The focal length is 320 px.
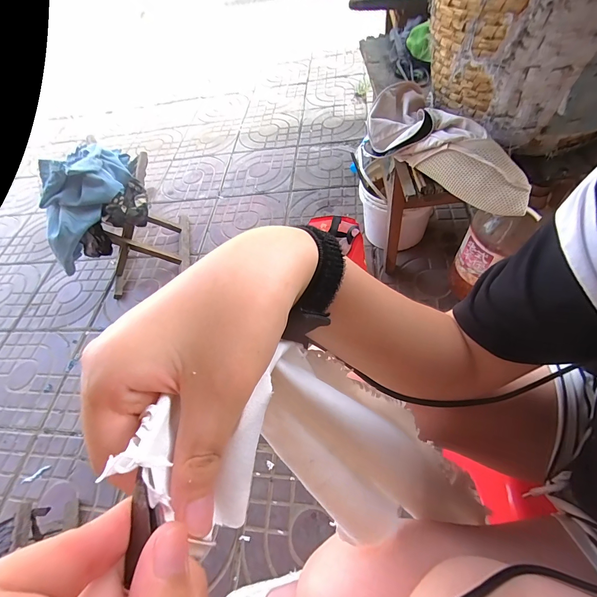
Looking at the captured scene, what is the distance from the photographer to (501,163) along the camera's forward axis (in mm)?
456

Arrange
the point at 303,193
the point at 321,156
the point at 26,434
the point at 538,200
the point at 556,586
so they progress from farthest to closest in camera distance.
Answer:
the point at 321,156, the point at 303,193, the point at 26,434, the point at 538,200, the point at 556,586

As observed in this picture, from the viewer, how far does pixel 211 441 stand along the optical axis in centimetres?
12.4

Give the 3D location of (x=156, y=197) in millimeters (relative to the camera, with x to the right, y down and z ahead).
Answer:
(-628, -450, 1405)

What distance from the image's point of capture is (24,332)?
1047mm

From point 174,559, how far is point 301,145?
1.752 m

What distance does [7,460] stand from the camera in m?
0.830

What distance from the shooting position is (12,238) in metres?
1.311

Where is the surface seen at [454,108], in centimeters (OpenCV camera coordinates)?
(26.7, -32.6, 54.2)

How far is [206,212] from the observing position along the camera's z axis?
1301 mm

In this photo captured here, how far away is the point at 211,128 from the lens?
1.780 meters

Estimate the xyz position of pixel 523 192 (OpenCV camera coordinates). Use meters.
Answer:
(0.326, -0.153, 0.458)

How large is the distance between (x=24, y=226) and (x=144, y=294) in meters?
0.726

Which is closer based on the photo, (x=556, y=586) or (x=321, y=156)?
(x=556, y=586)

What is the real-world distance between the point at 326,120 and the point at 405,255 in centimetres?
119.7

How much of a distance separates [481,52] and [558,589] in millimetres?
588

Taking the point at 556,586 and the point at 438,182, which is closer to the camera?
the point at 556,586

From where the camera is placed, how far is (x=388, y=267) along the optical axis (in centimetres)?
93.3

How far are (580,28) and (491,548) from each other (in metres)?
0.556

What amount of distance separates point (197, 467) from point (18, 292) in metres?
1.407

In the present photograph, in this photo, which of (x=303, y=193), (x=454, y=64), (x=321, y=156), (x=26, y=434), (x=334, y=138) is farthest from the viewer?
(x=334, y=138)

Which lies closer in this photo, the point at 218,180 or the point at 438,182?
the point at 438,182

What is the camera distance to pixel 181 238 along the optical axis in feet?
3.841
